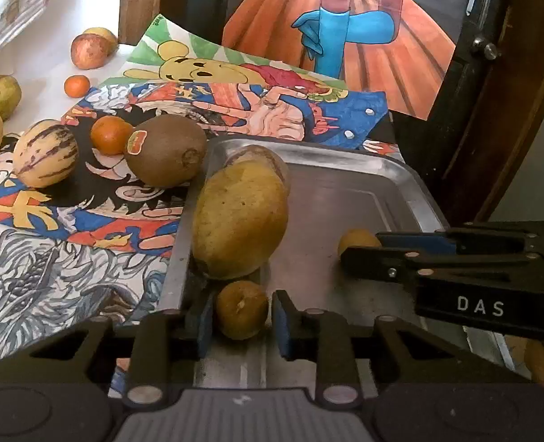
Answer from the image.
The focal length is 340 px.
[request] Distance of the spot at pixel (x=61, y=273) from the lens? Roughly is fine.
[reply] around 0.16 meters
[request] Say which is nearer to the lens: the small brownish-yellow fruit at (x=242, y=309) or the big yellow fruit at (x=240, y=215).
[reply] the small brownish-yellow fruit
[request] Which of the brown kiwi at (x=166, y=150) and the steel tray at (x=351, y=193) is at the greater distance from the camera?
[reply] the steel tray
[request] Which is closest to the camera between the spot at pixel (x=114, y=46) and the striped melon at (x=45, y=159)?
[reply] the striped melon at (x=45, y=159)
